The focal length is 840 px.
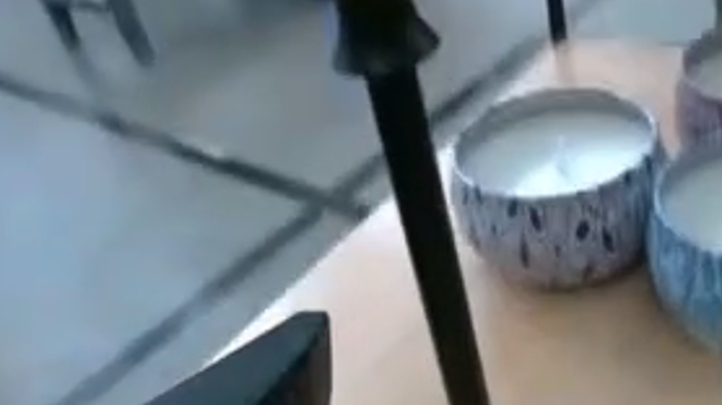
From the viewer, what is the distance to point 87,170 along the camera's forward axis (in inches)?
104.24

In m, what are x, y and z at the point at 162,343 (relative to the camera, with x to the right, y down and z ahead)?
(-0.422, 0.307, 1.870)

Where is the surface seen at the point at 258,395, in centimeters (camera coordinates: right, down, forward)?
(-1.0, 1.9, 8.2)

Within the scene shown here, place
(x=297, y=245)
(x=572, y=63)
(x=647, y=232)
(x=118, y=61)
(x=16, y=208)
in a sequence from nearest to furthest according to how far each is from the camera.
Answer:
(x=647, y=232) < (x=572, y=63) < (x=297, y=245) < (x=16, y=208) < (x=118, y=61)

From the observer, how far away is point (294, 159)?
2375mm

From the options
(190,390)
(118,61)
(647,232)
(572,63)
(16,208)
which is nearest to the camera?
(190,390)

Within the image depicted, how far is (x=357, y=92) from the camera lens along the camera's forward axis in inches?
103.74

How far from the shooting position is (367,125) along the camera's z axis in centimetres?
242.9

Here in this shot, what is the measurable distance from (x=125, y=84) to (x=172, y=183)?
0.824 metres

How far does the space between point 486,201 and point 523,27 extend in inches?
102.66

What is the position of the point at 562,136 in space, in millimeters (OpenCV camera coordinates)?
(58, -19, 237)

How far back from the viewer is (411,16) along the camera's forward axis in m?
0.082

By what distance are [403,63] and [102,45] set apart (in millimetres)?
3612

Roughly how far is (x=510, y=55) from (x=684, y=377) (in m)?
2.468

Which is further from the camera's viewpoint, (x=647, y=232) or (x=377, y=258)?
(x=377, y=258)

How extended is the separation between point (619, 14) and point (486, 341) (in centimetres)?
259.4

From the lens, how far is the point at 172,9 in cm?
362.9

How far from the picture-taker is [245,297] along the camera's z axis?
193.2 cm

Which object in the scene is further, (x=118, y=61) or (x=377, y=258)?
(x=118, y=61)

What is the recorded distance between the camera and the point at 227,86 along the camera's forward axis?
2885 millimetres

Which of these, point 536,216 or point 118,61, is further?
point 118,61

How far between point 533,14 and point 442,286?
9.184 ft

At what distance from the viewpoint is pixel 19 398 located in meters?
1.849
